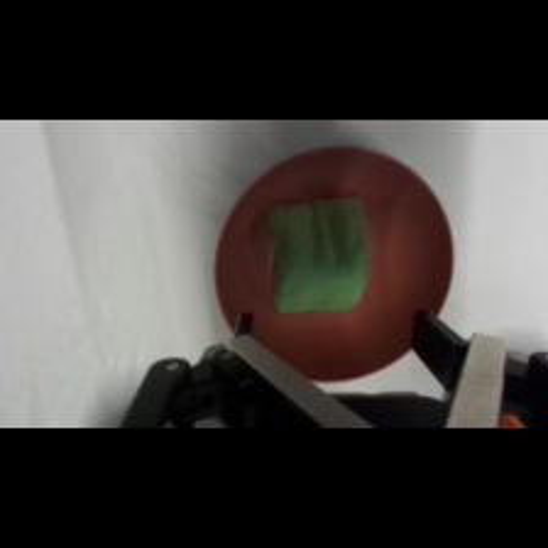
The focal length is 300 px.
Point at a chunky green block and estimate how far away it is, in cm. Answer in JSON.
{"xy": [321, 245], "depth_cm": 24.9}
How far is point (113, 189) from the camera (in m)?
0.250
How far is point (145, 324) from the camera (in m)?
0.277
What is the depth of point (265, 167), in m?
0.251
